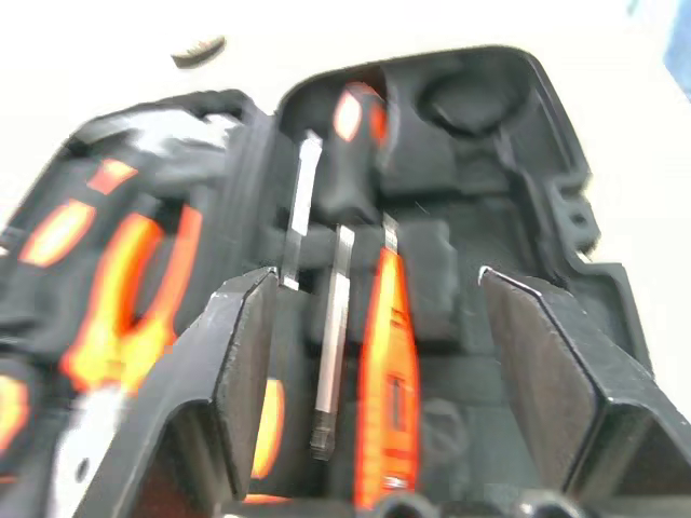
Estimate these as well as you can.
the slim tester screwdriver at pixel (388, 367) observed depth:
14.5 cm.
viewer distance to the surface at (567, 208):
15.8 cm.
deeper of the surface at (382, 348) and the surface at (217, 112):
The surface at (217, 112).
estimated depth of the surface at (95, 243):
21.2 cm.
